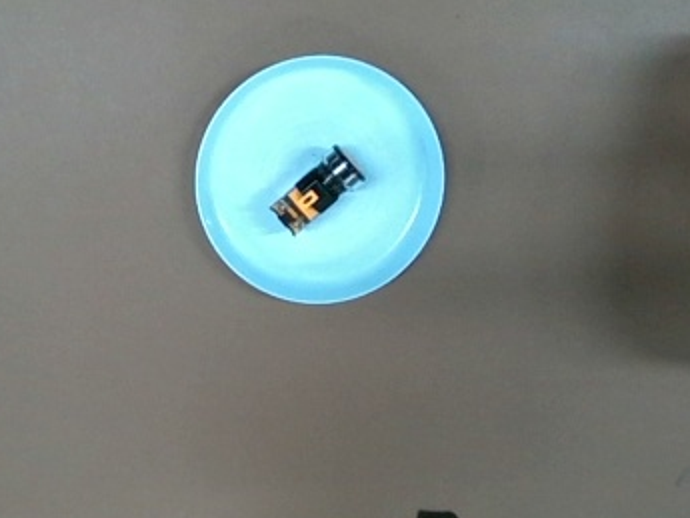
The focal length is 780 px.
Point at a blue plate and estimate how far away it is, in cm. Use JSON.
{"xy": [303, 107], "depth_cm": 58.2}
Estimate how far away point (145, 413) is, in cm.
63.8
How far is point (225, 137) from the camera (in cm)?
58.5
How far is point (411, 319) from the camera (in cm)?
61.7
